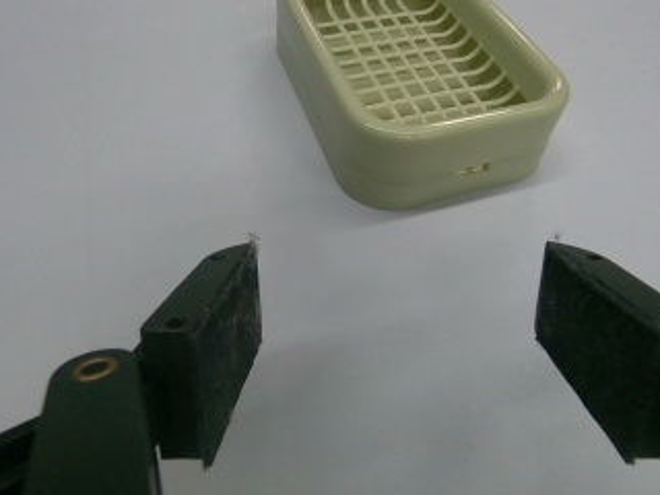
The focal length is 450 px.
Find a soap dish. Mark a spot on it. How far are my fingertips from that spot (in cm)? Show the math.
Where the fingertips would meet: at (391, 277), depth ≈ 11.4 cm
Soap dish: at (421, 93), depth ≈ 18.0 cm
Ahead = object depth - fingertip depth = 18.0 - 11.4 = 6.6 cm
Right of the fingertips ≈ 1.8 cm
Down from the fingertips ≈ -6.9 cm
Distance = √(ahead² + right² + down²) = √(6.6² + 1.8² + (-6.9)²) = 9.7 cm
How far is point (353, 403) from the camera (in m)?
0.12
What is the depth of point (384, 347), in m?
0.13
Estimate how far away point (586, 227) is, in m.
0.16
